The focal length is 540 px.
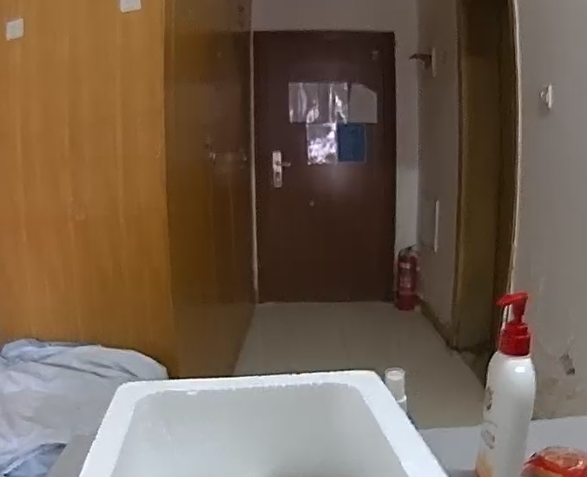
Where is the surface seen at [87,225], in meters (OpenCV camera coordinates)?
(-0.573, -0.050, 1.418)

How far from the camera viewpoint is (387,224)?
3946 millimetres

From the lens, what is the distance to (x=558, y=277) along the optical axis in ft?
5.619

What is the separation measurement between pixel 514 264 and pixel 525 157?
0.451 metres

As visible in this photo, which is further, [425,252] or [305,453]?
[425,252]

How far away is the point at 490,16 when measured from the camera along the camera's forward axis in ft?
8.411

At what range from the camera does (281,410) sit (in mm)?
339

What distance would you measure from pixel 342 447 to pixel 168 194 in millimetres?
1186

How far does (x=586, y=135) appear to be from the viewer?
59.23 inches

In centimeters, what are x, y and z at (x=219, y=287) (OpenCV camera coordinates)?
(-32.2, 20.8, 230.5)

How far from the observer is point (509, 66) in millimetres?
2186

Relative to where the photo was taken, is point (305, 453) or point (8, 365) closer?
point (305, 453)

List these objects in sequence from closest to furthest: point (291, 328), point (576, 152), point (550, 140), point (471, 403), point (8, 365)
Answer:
point (8, 365) → point (576, 152) → point (550, 140) → point (471, 403) → point (291, 328)

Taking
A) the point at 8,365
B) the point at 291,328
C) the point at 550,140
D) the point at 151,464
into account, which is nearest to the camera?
the point at 151,464

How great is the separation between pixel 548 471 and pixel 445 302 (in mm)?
2771

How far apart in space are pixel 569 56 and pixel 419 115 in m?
2.225

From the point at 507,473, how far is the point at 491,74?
2661mm

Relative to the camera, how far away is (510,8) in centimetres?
202.1

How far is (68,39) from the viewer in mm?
1343

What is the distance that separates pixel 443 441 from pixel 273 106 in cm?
352.0

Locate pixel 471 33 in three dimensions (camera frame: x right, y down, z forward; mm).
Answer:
(941, -1142, 2652)

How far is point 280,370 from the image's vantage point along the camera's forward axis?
2682 mm

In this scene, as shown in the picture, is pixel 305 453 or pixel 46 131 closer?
pixel 305 453
